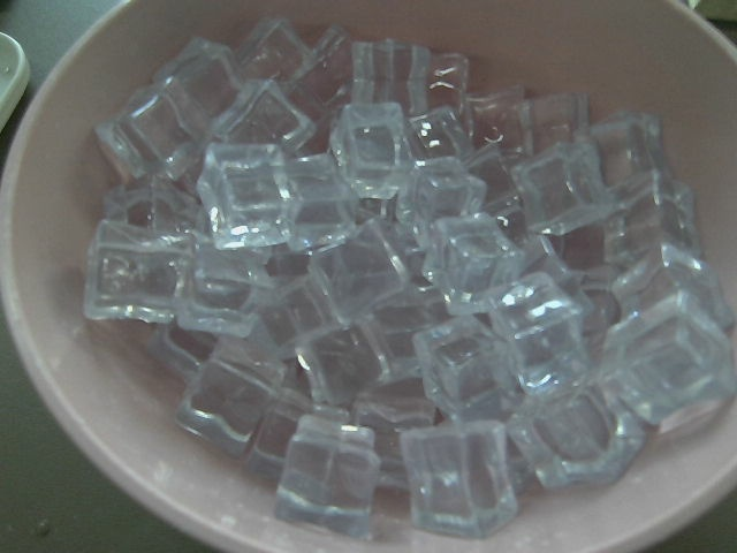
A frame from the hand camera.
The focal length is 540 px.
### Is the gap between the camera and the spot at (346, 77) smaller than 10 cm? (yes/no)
no

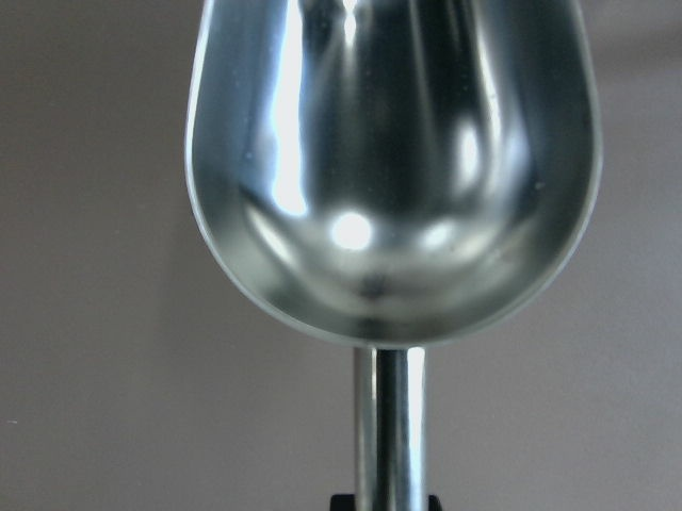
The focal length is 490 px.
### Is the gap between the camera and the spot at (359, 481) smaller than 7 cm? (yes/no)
no

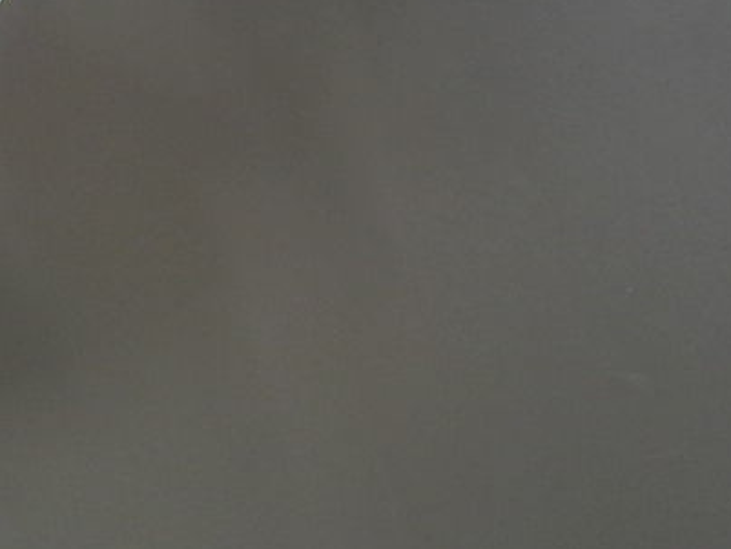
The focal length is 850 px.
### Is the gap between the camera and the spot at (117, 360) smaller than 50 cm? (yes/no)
yes

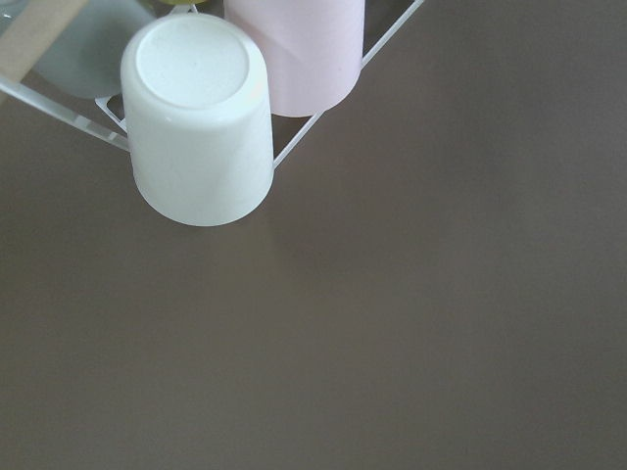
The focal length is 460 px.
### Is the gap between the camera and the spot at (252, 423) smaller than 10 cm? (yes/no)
no

